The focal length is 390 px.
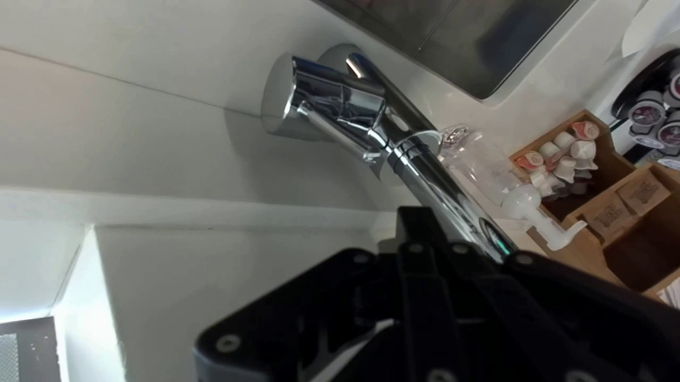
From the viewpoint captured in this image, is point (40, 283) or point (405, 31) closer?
point (40, 283)

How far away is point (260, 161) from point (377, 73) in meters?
0.11

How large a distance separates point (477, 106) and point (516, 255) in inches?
15.72

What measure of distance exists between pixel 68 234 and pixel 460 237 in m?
0.20

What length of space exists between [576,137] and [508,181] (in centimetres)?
30.5

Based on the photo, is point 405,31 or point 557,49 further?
point 557,49

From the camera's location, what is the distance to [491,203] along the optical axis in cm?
48.1

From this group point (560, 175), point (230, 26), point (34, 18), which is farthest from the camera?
point (560, 175)

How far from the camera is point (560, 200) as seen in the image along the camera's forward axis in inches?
27.41

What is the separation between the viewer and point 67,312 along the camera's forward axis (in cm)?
20.8

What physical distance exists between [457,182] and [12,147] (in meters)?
0.23

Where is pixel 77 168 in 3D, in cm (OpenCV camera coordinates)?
(-11.8, -1.0, 17.4)

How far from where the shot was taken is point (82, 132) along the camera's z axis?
0.628ft

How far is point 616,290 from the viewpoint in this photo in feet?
0.35

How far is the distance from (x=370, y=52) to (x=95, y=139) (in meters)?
0.22

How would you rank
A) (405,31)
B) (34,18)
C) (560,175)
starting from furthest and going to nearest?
(560,175), (405,31), (34,18)

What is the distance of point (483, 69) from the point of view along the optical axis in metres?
0.47

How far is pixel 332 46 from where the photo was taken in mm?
304

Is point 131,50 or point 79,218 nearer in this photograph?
point 79,218

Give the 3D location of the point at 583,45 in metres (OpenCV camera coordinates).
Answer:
(0.310, -0.190, 0.503)

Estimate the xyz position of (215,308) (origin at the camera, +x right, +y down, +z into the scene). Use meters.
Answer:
(-0.062, 0.057, 0.191)

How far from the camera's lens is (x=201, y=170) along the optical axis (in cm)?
22.6

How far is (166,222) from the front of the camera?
0.670ft
